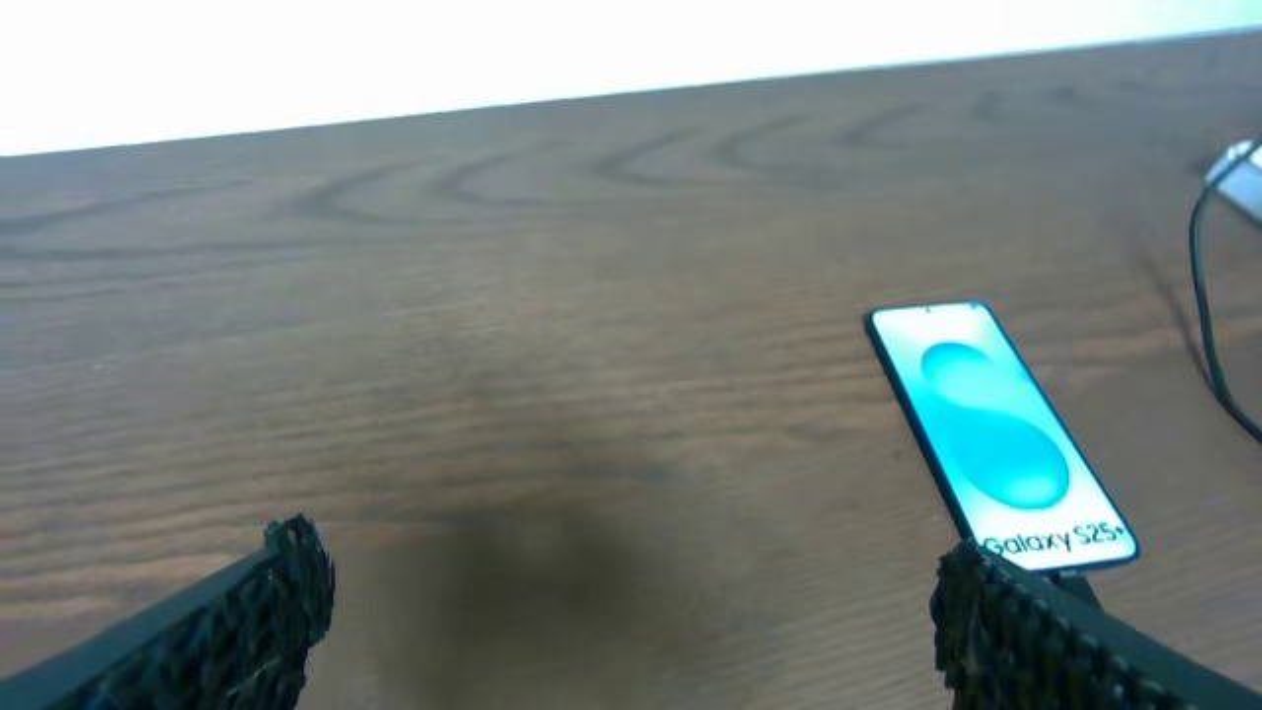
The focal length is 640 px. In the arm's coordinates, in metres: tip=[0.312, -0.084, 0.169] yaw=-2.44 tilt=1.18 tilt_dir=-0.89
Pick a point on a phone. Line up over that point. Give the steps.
Phone: pixel (1032, 505)
Going straight down, the gripper lands: below the image
Offset right in the image ~ 0.193 m
Offset up in the image ~ 0.107 m
Image right, in the arm's axes = (cos(yaw), sin(yaw)) = (cos(-2.44), sin(-2.44)) = (-0.764, -0.645)
Image up, in the arm's axes = (-sin(yaw), cos(yaw)) = (0.645, -0.764)
Move = offset right * image right + offset up * image up = 0.193 * (-0.764, -0.645) + 0.107 * (0.645, -0.764) = (-0.078, -0.206) m
Target = tip + move = (0.312, -0.084) + (-0.078, -0.206) = (0.234, -0.290) m
Length of the move = sqrt((-0.078)**2 + (-0.206)**2) = 0.220 m
Lined up already (within 0.02 m)? 0.220 >= 0.02, so no
